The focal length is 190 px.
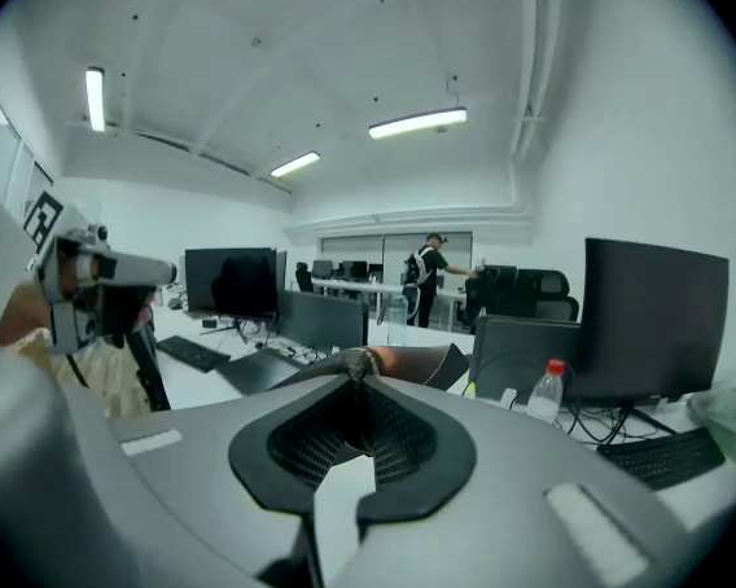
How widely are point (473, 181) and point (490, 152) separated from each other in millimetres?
639

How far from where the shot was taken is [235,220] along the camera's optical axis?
3584 millimetres

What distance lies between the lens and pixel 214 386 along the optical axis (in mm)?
489

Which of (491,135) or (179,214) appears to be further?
(179,214)

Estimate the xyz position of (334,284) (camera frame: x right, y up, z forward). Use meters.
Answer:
(-0.679, 0.198, 3.959)

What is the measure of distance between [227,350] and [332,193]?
172.68 inches

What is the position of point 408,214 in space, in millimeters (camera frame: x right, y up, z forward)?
(705, 1347, 3133)

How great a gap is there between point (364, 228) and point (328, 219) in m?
0.825

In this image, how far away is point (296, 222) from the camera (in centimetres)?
497.8

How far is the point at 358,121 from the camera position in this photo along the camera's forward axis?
242.4 cm

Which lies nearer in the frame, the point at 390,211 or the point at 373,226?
the point at 390,211

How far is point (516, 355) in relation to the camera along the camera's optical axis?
451mm

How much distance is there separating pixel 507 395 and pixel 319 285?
392.5cm

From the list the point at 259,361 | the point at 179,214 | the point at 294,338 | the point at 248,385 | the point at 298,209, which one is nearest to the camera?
the point at 248,385

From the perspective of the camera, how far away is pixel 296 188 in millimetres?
4812

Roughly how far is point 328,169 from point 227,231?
2.668 m

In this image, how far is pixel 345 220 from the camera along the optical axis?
3.742m

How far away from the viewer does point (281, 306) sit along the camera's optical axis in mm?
909

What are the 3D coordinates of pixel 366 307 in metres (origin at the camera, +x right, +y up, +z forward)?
(-0.007, -0.050, 0.708)

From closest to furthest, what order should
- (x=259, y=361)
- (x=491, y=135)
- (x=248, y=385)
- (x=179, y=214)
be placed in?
(x=248, y=385)
(x=259, y=361)
(x=491, y=135)
(x=179, y=214)

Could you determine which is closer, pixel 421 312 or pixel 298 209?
pixel 421 312

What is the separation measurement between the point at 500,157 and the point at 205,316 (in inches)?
173.19

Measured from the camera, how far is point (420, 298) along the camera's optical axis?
2.653m
